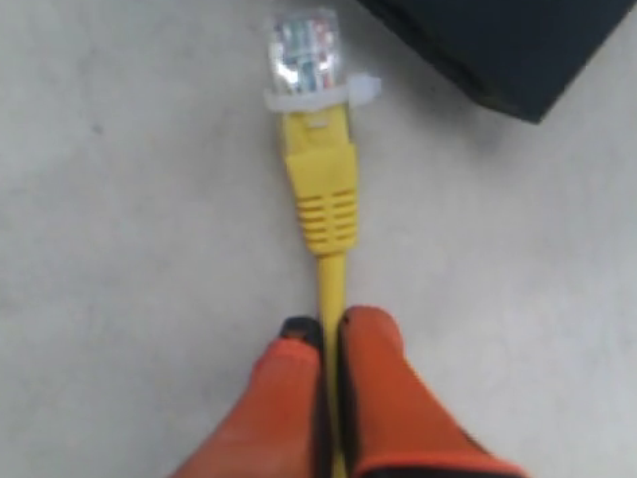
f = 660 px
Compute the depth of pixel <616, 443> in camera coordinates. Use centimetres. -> 16.0
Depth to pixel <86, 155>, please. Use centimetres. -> 11.8
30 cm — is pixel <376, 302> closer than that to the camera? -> Yes.
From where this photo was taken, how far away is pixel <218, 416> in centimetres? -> 13.9
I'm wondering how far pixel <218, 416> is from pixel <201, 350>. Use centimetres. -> 1.5
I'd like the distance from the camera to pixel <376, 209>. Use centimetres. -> 13.1
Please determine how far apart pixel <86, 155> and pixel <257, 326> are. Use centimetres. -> 4.6
